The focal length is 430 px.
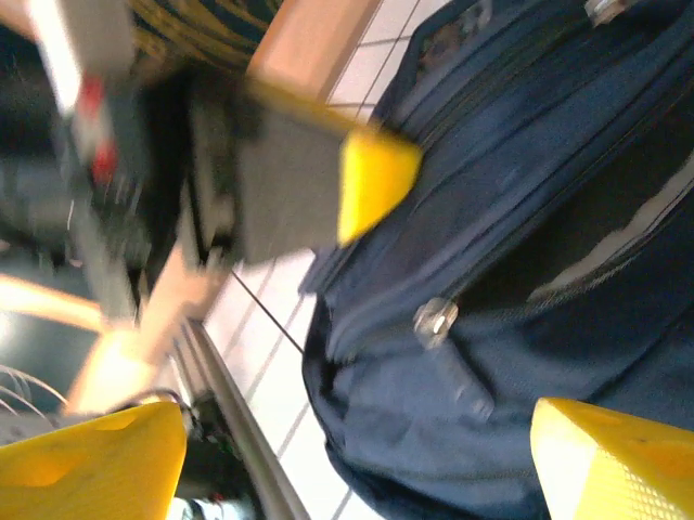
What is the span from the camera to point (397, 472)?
0.197 m

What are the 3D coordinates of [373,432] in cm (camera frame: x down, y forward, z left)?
(7.6, 19.2, -1.2)

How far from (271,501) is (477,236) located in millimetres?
395

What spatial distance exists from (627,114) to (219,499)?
0.509 metres

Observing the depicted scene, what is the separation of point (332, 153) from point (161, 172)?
0.158 ft

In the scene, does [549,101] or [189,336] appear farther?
[189,336]

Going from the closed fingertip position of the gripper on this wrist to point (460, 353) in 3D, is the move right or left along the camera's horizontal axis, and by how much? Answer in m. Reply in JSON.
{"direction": "right", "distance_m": 0.035}

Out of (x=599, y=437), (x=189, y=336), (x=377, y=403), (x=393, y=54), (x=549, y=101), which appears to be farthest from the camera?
(x=189, y=336)

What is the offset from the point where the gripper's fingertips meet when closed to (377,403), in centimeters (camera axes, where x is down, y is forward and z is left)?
(2.7, 9.4, -1.2)

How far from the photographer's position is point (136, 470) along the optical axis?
7.5cm

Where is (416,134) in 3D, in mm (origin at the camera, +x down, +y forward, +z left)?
(-44, 144, -24)

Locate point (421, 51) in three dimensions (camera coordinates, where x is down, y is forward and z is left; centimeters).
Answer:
(-19.7, 39.4, -6.9)

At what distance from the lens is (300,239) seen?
142mm

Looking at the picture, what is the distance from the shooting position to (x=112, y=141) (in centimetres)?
9.9

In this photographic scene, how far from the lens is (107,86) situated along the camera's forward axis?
0.093 metres

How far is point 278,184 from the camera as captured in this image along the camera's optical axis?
13.2 cm

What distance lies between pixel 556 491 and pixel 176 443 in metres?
0.078

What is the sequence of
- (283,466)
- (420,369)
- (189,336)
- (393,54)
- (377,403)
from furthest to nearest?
1. (189,336)
2. (393,54)
3. (283,466)
4. (377,403)
5. (420,369)

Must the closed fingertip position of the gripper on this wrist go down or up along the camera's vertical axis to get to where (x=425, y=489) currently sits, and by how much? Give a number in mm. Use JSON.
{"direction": "down", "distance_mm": 71}

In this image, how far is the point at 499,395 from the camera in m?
0.134

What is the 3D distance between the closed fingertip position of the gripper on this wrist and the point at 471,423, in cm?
7.1

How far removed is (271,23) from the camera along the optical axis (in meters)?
0.649

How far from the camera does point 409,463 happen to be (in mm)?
183

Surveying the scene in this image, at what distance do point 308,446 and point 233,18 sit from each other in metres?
0.591

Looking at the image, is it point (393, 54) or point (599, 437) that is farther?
point (393, 54)

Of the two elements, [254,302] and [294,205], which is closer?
[294,205]

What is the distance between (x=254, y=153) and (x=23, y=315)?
2.220ft
